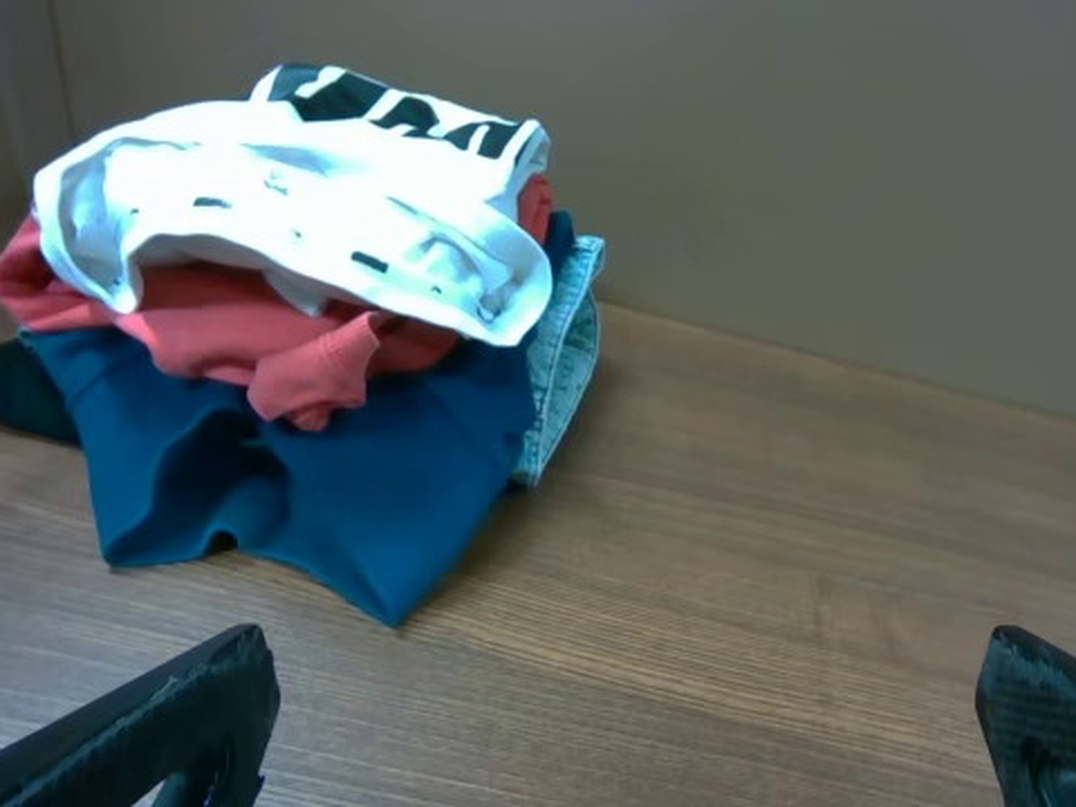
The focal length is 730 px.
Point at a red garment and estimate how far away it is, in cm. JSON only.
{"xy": [216, 323], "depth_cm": 28.6}
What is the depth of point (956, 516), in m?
0.454
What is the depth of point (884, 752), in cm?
29.6
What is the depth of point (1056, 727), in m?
0.079
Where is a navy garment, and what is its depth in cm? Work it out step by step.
Position in the image: (355, 501)
Endpoints: (88, 471), (505, 484)
Apparent span = √((505 - 88)² + (484 - 471)²) = 417 px
Physical span ≈ 17.5 cm
Depth = focal length × physical span / apparent span = 730 × 17.5 / 417 = 30.6 cm
